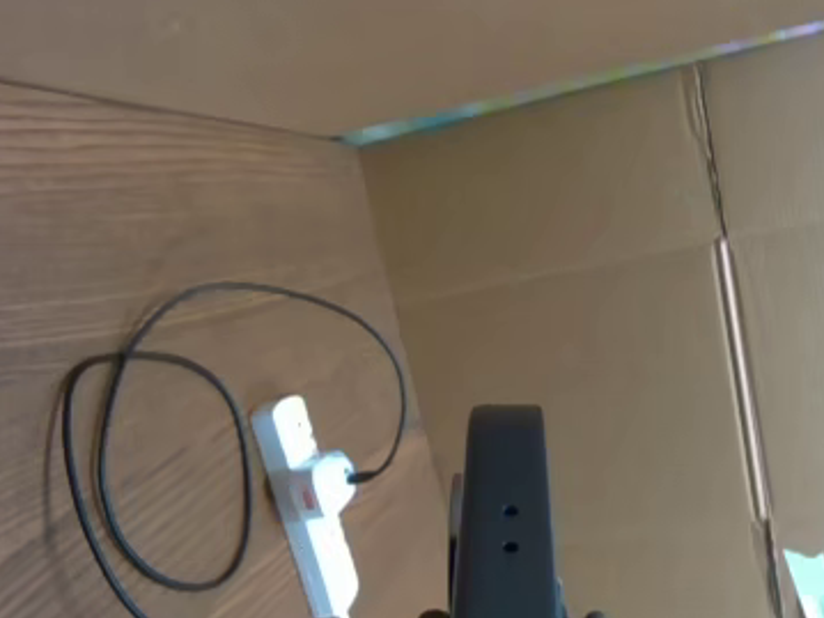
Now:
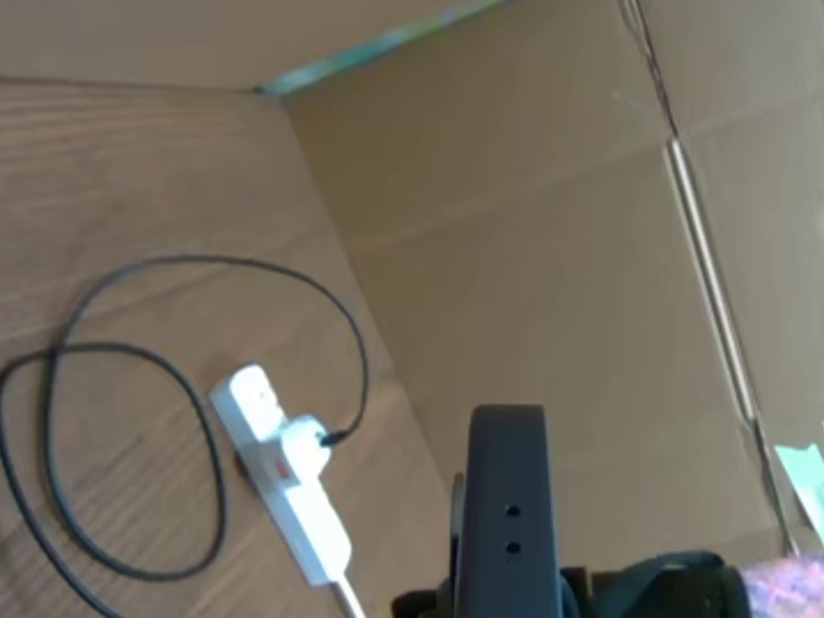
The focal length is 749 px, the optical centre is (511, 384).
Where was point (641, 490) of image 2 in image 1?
[645, 574]
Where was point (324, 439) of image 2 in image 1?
[351, 477]
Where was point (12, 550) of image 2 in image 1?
[58, 535]
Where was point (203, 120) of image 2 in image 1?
[286, 160]
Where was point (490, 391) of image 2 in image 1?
hidden
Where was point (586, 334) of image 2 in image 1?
[613, 412]
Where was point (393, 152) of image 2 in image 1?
[454, 214]
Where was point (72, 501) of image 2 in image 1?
[114, 499]
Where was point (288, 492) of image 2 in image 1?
[309, 523]
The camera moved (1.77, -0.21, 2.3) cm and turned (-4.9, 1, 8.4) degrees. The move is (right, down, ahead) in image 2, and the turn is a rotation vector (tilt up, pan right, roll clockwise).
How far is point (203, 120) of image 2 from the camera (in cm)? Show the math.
Same point in image 1: (286, 160)
Lens distortion: small
Without the rotation = (286, 160) rotated by (4.9, -1, -8.4) degrees = (229, 125)
Parallax in x = 229 - 203 = 26 px
Pixels from centre = 229 - 511 = -282 px
Depth = (focal length × move right - pixels from centre × move ahead) / parallax = (749 × 1.77 - (-282) × 2.3) / 26 = (1325.73 - (-648.6)) / 26 = 1974.33 / 26 = 75.9 cm
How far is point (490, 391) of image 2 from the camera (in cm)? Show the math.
Same point in image 1: hidden, so can't triangulate
Depth ≈ 103.7 cm
